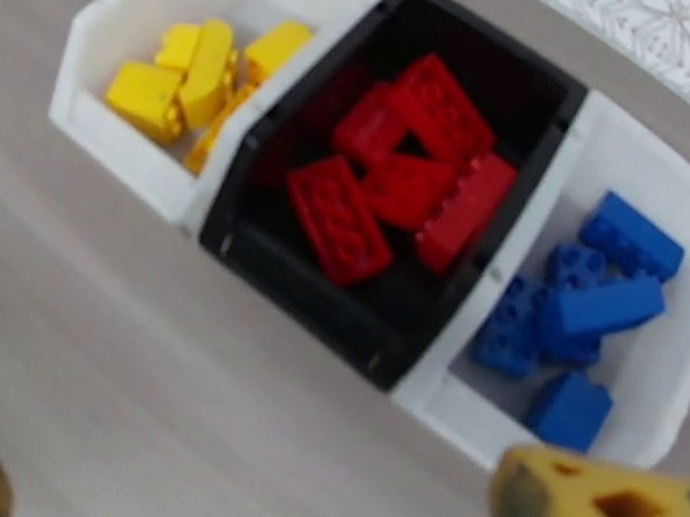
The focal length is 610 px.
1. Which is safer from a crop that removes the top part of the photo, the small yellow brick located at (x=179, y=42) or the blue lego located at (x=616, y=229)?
The blue lego
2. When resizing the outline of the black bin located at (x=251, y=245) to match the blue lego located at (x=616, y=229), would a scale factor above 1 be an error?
Yes
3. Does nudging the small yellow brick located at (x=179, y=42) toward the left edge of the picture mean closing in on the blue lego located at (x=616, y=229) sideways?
No
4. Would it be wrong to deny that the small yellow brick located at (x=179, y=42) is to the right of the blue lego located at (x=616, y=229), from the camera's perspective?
No
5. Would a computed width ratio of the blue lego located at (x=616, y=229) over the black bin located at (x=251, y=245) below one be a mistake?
No
